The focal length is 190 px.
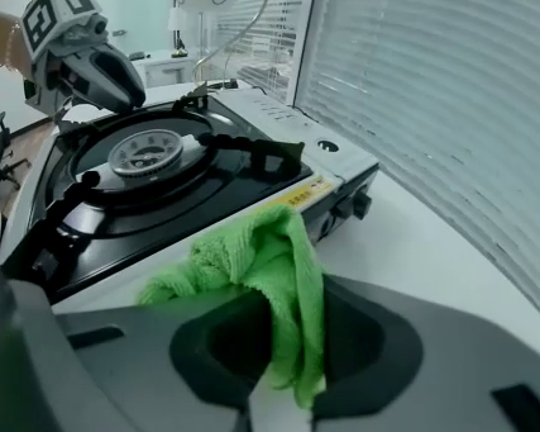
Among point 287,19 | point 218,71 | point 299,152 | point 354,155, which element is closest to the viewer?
point 299,152

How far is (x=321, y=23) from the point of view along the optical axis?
0.283 metres

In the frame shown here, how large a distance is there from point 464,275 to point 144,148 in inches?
15.67

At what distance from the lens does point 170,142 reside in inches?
6.52

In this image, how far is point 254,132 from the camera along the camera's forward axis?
18.2cm

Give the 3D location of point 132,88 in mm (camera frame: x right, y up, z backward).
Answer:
(-185, 153, -189)

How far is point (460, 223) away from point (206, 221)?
1.196 feet

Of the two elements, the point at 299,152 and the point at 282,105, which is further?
the point at 282,105

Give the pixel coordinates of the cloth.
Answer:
(257,262)

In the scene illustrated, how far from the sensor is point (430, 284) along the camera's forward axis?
0.173 meters

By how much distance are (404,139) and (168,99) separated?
57.5 centimetres

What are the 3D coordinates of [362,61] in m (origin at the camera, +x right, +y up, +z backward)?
(0.169, 0.288, -0.259)

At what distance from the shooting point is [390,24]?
0.179m

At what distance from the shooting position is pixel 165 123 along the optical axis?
0.626 feet

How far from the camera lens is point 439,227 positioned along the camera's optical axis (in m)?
0.226

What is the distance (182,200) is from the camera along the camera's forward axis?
0.420 ft

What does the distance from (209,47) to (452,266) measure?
1499 mm

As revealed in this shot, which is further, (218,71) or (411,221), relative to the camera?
(218,71)
